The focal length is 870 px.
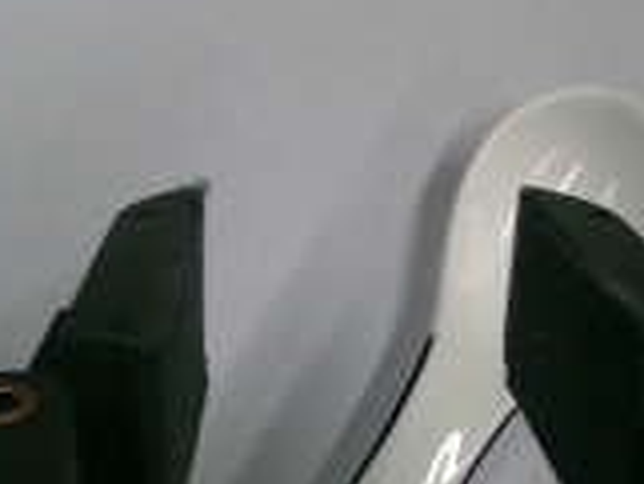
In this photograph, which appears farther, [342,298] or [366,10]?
[366,10]

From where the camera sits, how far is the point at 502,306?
173 mm

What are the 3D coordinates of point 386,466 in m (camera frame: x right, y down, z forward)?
(0.011, 0.038, 0.150)

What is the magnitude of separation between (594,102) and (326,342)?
0.269 ft

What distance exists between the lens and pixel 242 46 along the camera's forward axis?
191 millimetres

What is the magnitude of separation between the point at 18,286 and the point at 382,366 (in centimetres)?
6.6

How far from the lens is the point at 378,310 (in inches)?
6.50

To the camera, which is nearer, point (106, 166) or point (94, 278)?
point (94, 278)

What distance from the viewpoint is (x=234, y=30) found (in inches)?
7.60

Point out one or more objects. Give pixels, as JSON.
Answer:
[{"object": "spoon", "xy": [558, 178]}]

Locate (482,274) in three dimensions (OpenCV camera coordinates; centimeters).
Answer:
(3.2, 0.6, 17.5)

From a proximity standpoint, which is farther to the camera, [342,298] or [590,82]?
[590,82]

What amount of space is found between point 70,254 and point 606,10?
0.16 meters

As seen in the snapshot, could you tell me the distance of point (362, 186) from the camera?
0.18 meters

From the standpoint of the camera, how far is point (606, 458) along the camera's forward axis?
8.0cm

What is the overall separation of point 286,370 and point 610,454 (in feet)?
0.27

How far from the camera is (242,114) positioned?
0.594 feet

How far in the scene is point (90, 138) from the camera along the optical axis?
0.552ft
